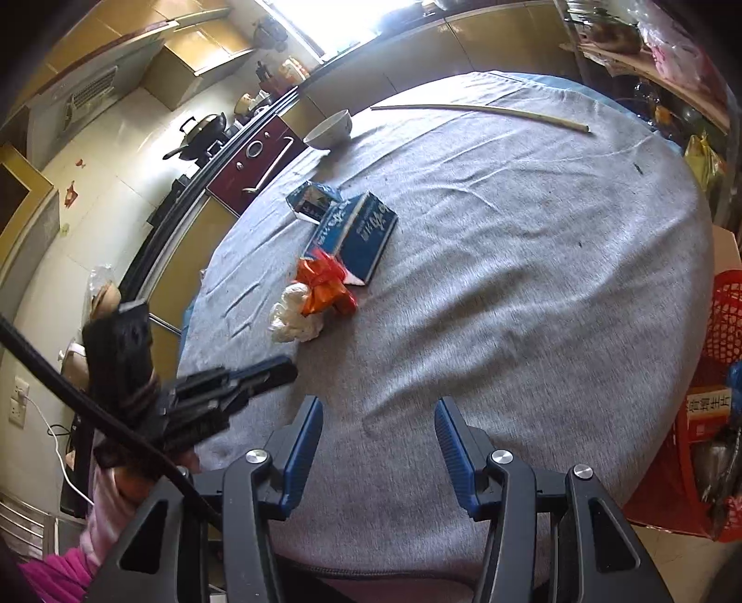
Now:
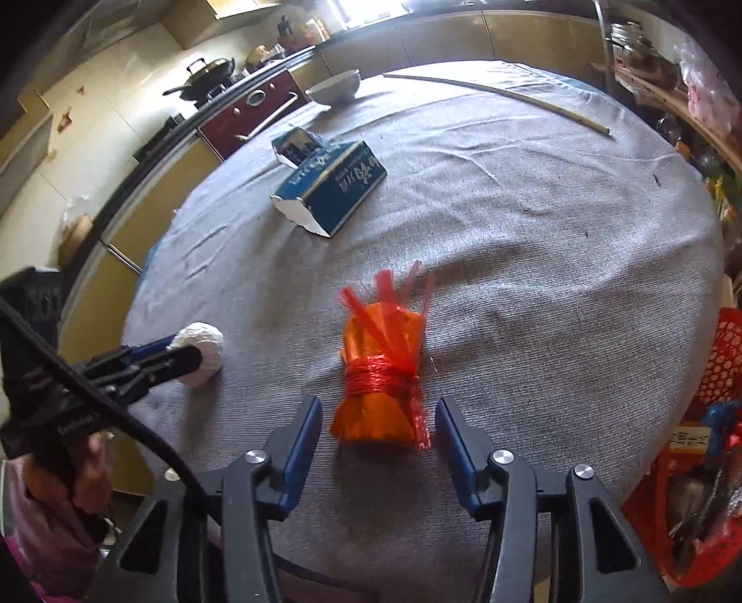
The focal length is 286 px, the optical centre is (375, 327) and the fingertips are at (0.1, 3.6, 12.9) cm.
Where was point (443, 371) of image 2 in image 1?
[476, 389]
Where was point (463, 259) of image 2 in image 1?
[479, 290]
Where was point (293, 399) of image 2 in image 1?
[356, 431]
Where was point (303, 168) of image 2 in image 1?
[324, 226]
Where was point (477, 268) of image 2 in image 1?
[492, 297]
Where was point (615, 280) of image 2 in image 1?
[608, 282]
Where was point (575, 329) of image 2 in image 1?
[578, 333]
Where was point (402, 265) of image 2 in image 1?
[429, 304]
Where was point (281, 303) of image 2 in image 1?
[331, 350]
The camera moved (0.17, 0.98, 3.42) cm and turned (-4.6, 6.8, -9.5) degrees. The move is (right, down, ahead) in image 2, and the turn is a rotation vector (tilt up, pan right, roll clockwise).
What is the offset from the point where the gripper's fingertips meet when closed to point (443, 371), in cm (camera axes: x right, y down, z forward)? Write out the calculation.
Same point in image 1: (476, 389)
Lens distortion: too large to triangulate
Depth by eye ≈ 13.7 cm
Right of the camera = (x - centre x) * depth / focal length = (443 - 375) * 13.7 / 286 = 3.3 cm
Down from the camera = (y - centre y) * depth / focal length = (371 - 327) * 13.7 / 286 = 2.1 cm
Offset = (right, down, depth) - fingertips = (3.3, 2.1, 13.7) - (0.1, 3.6, 12.9) = (3.2, -1.5, 0.8) cm
If I closed now, would that point be between the fingertips? maybe
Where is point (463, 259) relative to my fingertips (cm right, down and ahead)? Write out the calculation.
Same point in image 1: (479, 290)
Lens distortion: too large to triangulate
Depth by eye ≈ 16.0 cm
Right of the camera ≈ 5.2 cm
Down from the camera ≈ -4.0 cm
Offset = (right, down, depth) - fingertips = (5.2, -4.0, 16.0) - (0.1, 3.6, 12.9) = (5.1, -7.6, 3.1) cm
If I closed now, would that point be between the fingertips? no
